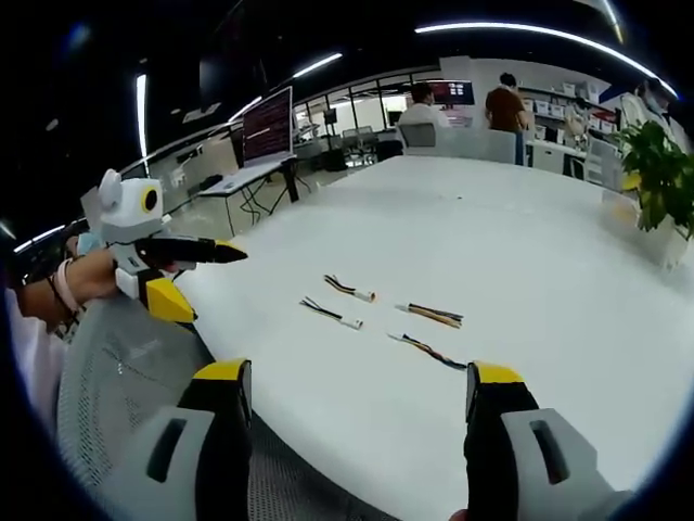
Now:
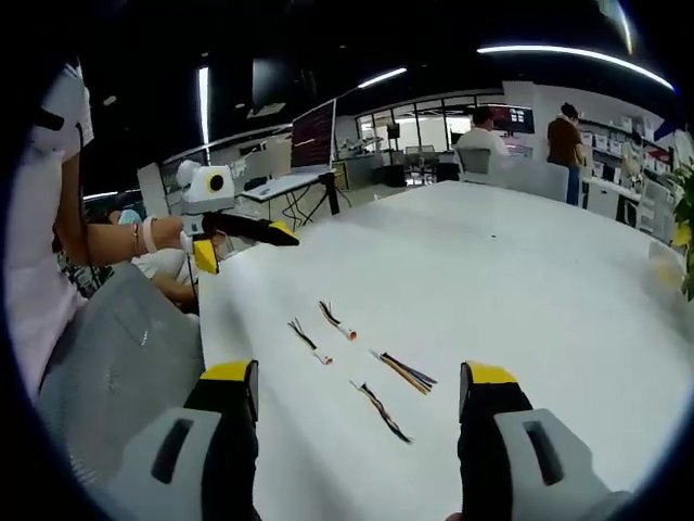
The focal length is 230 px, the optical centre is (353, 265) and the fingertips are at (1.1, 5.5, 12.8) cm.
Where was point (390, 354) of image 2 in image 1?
[414, 303]
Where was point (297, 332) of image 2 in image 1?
[313, 308]
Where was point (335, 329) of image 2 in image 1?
[352, 296]
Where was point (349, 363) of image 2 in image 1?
[380, 321]
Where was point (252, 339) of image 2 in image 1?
[266, 325]
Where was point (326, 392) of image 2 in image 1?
[368, 351]
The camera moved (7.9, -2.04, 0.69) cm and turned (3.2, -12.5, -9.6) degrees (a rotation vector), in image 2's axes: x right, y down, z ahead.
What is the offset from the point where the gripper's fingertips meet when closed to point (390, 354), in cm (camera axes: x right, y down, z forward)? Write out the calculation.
Match in image 1: (414, 303)
Lens distortion: small
With the camera's turn undone = (414, 303) rotated by (-3.2, 12.5, 9.6) degrees = (464, 335)
Shift in x = 464 - 390 = 74 px
Pixels from centre = 464 - 353 = 111 px
Depth = (focal length * move right - pixels from centre * move ahead) / shift = (230 * 7.9 - 111 * 0.69) / 74 = (1817 - 76.59) / 74 = 1740.41 / 74 = 23.5 cm
Right of the camera ~ 4.0 cm
Down from the camera ~ 9.6 cm
Offset = (right, down, depth) - fingertips = (4.0, 9.6, 23.5) - (1.1, 5.5, 12.8) = (2.9, 4.1, 10.7) cm
Would the fingertips close on that exact spot? no
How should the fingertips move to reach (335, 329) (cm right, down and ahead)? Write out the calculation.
Match in image 1: (352, 296)
Lens distortion: small
With the camera's turn undone = (352, 296) rotated by (-3.2, 12.5, 9.6) degrees = (396, 314)
Shift in x = 396 - 335 = 61 px
Pixels from centre = 396 - 353 = 43 px
Depth = (focal length * move right - pixels from centre * move ahead) / shift = (230 * 7.9 - 43 * 0.69) / 61 = (1817 - 29.67) / 61 = 1787.33 / 61 = 29.3 cm
Right of the camera ~ -2.4 cm
Down from the camera ~ 8.4 cm
Offset = (right, down, depth) - fingertips = (-2.4, 8.4, 29.3) - (1.1, 5.5, 12.8) = (-3.5, 2.9, 16.5) cm
Would the fingertips close on that exact spot? no
